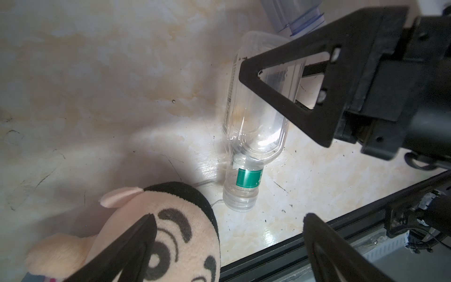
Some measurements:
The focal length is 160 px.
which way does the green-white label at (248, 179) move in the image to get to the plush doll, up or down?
down

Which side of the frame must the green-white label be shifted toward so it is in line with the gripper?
left

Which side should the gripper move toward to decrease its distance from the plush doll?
left

